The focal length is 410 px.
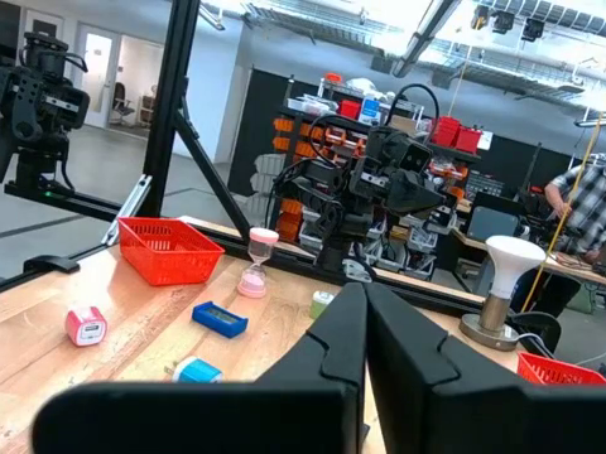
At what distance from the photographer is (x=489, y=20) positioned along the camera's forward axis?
135.77 inches

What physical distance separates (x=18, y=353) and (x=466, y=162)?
2219 millimetres

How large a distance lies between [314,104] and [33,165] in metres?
1.768

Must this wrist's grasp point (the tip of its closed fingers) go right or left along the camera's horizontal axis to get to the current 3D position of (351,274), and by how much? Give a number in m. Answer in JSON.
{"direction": "right", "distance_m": 0.078}

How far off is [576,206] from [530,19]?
5.538 ft

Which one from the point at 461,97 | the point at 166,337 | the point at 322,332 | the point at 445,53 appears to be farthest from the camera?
the point at 461,97

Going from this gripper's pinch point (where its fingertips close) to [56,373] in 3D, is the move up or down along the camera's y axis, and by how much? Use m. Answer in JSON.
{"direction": "down", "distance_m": 0.110}

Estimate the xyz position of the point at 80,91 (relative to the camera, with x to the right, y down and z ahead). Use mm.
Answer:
(-347, -212, 652)

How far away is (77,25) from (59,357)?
16.676 ft

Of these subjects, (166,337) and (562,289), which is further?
(562,289)

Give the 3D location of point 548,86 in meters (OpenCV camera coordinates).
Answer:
(2.441, -1.399, 3.921)

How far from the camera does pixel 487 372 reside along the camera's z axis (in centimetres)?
5.8

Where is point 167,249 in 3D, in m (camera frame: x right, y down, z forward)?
(-0.225, 0.037, 0.690)

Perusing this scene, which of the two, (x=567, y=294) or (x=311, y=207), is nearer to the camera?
(x=311, y=207)

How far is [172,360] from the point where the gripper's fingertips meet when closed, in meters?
0.370

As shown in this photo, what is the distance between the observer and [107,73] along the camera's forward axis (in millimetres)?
4487

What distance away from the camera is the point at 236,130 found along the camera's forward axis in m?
4.836

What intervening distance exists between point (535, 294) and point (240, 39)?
388.5cm

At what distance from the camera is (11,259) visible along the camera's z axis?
7.618ft

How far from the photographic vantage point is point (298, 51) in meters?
4.479

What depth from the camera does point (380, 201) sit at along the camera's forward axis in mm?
617

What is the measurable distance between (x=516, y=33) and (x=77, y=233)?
400.2cm

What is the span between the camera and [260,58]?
4.551 metres

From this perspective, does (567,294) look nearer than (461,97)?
Yes

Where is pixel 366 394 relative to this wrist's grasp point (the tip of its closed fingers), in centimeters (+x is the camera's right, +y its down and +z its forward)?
(5.5, 16.5, 33.7)

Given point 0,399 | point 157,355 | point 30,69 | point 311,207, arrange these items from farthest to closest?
point 311,207 > point 30,69 > point 157,355 > point 0,399

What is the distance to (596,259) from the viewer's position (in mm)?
2316
